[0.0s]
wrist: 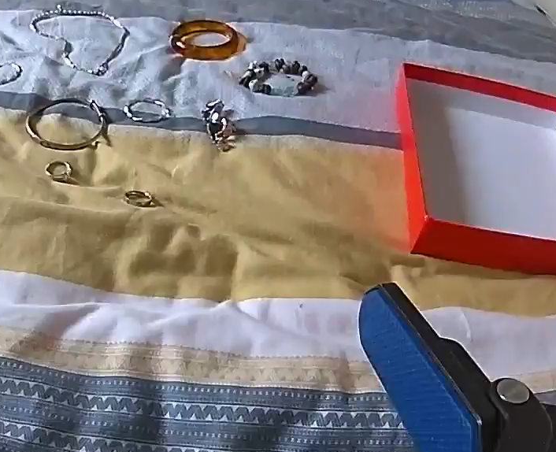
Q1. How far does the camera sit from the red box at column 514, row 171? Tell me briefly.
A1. The red box at column 514, row 171 sits about 18.0 inches away.

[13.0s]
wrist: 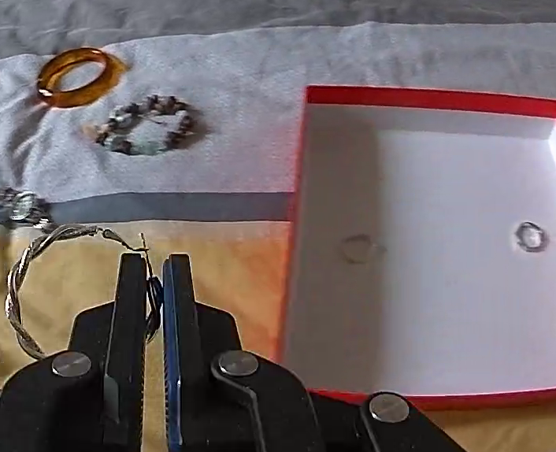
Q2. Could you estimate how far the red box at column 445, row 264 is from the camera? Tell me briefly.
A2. The camera is 11.5 inches from the red box at column 445, row 264.

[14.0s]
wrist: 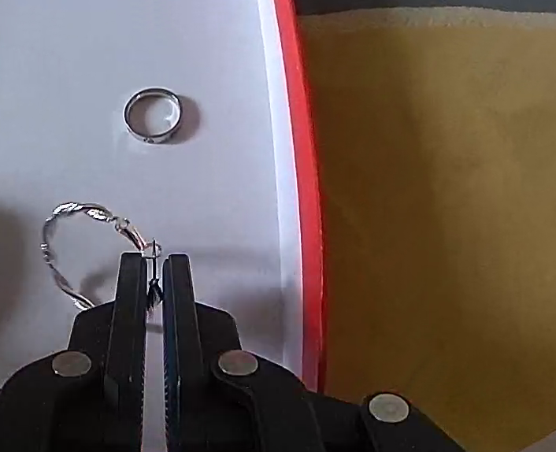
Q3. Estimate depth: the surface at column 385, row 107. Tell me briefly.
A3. I'd estimate 6.8 inches.

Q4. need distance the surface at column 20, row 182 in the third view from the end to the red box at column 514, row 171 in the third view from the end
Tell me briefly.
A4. I get 18.1 inches.

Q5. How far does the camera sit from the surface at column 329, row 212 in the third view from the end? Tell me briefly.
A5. 15.2 inches.

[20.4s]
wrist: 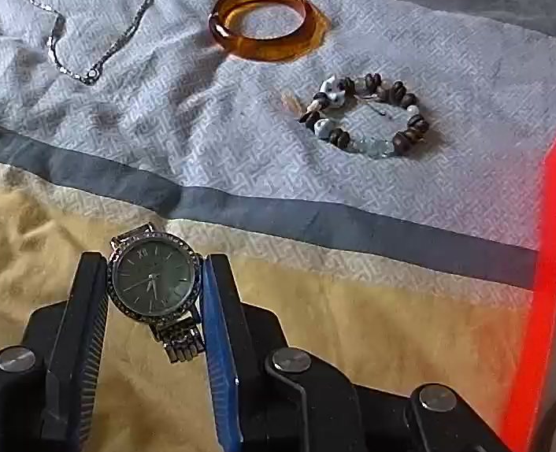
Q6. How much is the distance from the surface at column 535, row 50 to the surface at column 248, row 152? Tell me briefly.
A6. roughly 9.3 inches

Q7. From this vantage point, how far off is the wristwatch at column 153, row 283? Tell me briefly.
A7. 4.5 inches from the camera.

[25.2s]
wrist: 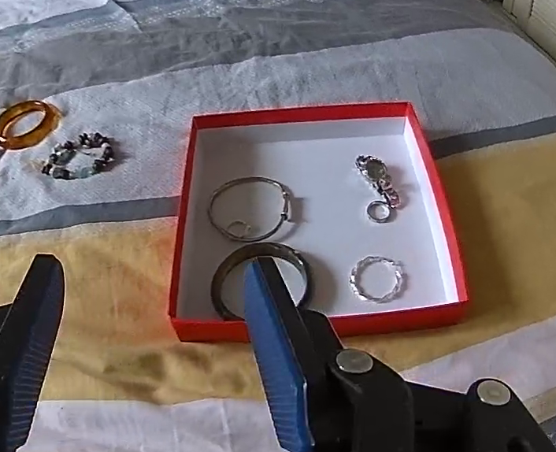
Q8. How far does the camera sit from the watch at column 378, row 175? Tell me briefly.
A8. That's 16.4 inches.

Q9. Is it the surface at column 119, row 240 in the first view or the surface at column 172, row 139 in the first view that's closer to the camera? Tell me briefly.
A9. It looks like the surface at column 119, row 240 in the first view is nearer.

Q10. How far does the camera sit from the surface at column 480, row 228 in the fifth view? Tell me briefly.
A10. Close to 15.1 inches.

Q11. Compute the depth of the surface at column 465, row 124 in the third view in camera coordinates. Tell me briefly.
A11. I'd estimate 7.0 inches.

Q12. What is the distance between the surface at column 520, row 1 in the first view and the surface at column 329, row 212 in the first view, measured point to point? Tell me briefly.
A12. The distance is about 31.1 inches.

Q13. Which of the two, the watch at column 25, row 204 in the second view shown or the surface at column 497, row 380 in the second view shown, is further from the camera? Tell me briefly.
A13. The watch at column 25, row 204 in the second view shown.

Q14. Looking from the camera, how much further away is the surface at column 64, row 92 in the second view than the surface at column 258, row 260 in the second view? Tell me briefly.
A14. Estimated 3.5 inches.

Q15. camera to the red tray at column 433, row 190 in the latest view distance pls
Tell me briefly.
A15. Depth: 15.1 inches.

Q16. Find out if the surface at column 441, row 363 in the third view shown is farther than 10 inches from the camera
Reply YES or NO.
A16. NO

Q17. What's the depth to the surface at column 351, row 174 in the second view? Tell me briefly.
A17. Depth: 12.9 inches.

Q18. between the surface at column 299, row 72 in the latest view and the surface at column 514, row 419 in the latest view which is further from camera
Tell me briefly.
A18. the surface at column 299, row 72 in the latest view

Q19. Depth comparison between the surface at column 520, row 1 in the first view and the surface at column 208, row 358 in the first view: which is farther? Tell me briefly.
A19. the surface at column 520, row 1 in the first view

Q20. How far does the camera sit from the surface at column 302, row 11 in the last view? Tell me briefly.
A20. Around 24.4 inches.

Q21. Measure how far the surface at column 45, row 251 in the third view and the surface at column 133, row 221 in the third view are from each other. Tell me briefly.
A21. Best guess: 1.2 inches.

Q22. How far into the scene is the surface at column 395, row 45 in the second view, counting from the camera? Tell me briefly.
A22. Depth: 15.9 inches.

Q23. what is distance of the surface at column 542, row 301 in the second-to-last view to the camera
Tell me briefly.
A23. Approximately 8.3 inches.

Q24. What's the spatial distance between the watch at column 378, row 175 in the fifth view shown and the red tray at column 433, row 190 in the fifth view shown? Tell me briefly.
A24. They're about 2.1 inches apart.

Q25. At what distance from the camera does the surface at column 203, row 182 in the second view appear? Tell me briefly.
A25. 12.7 inches or so.

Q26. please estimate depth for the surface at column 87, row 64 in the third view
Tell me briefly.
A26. 6.4 inches or so.

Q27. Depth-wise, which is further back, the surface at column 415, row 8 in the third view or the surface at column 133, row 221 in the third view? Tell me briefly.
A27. the surface at column 415, row 8 in the third view

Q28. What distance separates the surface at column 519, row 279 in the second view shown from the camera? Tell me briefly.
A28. Depth: 11.1 inches.

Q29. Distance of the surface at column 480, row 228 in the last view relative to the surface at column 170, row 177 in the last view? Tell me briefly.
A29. They're about 10.9 inches apart.

